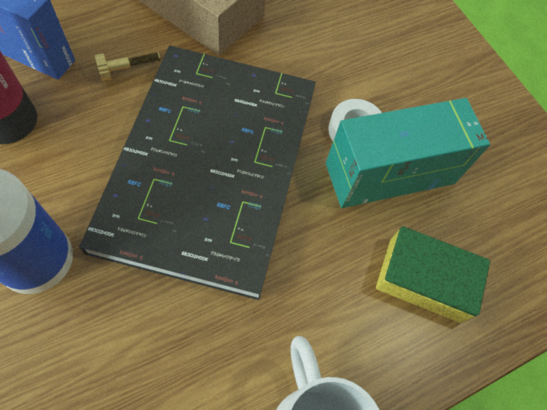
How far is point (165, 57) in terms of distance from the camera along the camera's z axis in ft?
1.762

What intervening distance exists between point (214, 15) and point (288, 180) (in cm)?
19.6

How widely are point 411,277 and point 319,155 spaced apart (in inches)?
6.48

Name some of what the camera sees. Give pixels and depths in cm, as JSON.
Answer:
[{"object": "mug", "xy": [323, 393], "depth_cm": 41.6}, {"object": "sponge", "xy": [434, 275], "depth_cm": 43.9}, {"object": "bolt", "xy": [122, 63], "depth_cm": 53.2}, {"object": "box", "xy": [404, 151], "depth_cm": 43.8}]

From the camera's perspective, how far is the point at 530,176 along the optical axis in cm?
53.4

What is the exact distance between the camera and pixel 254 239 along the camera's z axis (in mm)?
456

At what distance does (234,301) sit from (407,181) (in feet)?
0.670

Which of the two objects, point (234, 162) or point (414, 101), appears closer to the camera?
point (234, 162)

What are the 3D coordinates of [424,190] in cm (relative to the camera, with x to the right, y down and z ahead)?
(16.0, -1.5, 51.6)

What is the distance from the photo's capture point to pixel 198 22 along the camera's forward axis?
1.794 ft

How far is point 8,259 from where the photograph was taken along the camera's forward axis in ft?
1.194

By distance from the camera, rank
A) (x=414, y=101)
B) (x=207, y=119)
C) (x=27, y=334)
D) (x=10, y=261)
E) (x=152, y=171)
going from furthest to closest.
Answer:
(x=414, y=101) → (x=207, y=119) → (x=152, y=171) → (x=27, y=334) → (x=10, y=261)

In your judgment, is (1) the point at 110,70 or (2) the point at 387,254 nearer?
(2) the point at 387,254

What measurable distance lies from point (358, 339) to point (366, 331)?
11 mm

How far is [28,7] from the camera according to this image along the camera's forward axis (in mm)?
464

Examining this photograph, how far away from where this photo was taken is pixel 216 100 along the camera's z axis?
0.519 m

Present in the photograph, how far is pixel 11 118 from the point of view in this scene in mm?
475

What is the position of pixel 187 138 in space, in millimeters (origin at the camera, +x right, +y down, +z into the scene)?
(-88, -68, 496)
